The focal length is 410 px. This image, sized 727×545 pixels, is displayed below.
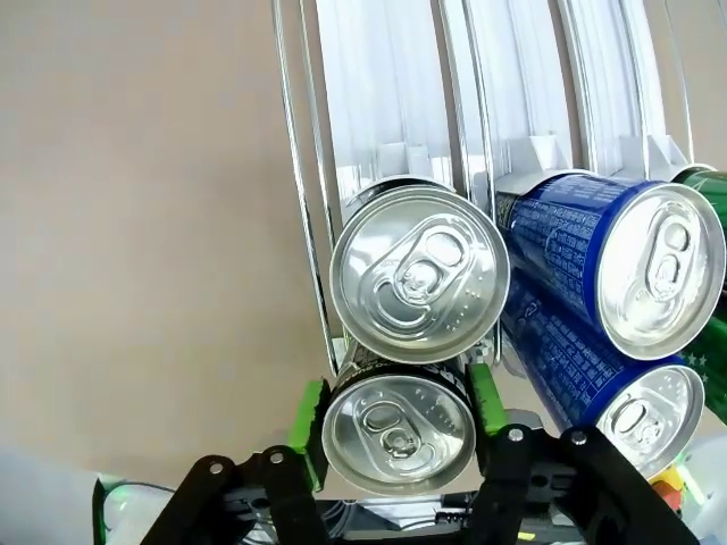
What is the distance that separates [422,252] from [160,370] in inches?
9.63

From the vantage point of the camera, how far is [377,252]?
117 mm

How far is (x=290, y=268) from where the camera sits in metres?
0.248

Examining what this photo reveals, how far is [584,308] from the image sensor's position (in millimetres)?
109

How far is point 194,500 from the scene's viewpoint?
90 mm

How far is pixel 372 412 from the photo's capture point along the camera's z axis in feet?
0.415

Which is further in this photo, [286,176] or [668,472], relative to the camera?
[668,472]

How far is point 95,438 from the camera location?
0.992 feet

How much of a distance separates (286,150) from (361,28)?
0.084m

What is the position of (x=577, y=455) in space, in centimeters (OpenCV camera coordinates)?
(5.4, 4.3, 9.3)

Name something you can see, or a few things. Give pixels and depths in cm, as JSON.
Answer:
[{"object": "Pepsi can", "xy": [399, 429], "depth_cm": 12.7}]

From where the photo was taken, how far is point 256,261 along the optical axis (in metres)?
0.248

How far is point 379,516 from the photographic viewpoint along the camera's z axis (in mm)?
489

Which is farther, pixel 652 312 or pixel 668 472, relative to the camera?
pixel 668 472

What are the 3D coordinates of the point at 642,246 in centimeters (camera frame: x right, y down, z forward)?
(7.4, -1.2, 9.4)

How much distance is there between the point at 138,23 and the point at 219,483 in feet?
0.922

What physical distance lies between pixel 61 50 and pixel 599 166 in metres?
0.386

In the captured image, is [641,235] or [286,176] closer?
[641,235]
